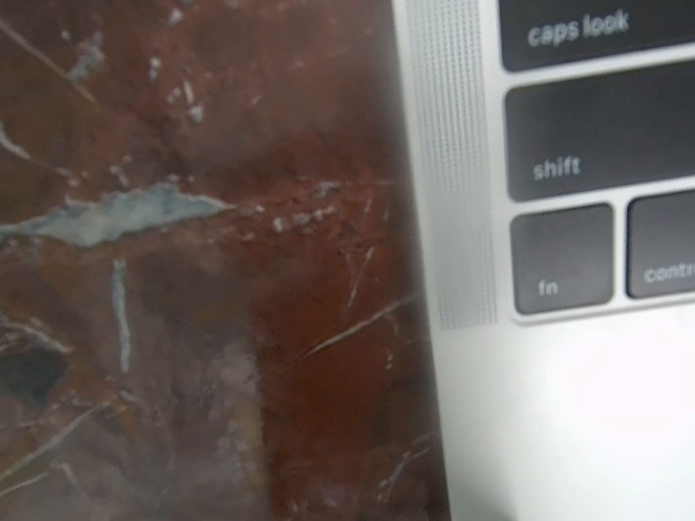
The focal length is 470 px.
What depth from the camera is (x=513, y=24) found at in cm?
7.0

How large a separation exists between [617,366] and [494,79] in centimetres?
5.4

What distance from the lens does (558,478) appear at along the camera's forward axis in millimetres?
91

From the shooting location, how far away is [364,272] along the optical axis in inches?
3.49

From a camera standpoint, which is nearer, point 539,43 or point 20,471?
point 539,43

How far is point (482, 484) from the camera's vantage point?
93 millimetres

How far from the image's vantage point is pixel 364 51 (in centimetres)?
8.0

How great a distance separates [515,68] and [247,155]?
0.046 metres

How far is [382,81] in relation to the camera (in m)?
0.081

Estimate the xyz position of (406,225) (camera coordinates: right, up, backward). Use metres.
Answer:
(0.011, 0.006, -0.086)

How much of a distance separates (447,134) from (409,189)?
0.012 meters

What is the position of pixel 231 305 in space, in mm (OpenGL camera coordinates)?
(-22, -8, -92)

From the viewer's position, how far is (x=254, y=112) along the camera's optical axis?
8.4cm

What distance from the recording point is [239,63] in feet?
0.271

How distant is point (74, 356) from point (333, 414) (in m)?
0.053

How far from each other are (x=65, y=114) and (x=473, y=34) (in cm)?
7.0

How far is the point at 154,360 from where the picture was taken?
0.096 metres

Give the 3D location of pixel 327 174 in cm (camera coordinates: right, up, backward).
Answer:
(-0.3, 1.4, -8.5)

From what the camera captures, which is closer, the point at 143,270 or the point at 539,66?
the point at 539,66

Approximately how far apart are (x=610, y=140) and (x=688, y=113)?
1.2 centimetres

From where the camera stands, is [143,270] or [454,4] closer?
[454,4]
